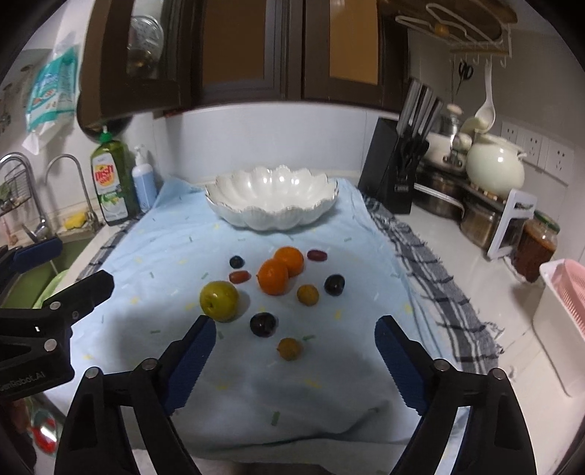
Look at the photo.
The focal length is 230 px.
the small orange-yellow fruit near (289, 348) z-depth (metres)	0.21
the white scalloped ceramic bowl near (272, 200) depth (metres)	0.55
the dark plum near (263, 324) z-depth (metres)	0.23
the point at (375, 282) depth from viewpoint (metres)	0.31
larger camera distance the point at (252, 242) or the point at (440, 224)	point at (440, 224)
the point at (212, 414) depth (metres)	0.15
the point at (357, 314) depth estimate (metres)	0.26
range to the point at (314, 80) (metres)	0.55
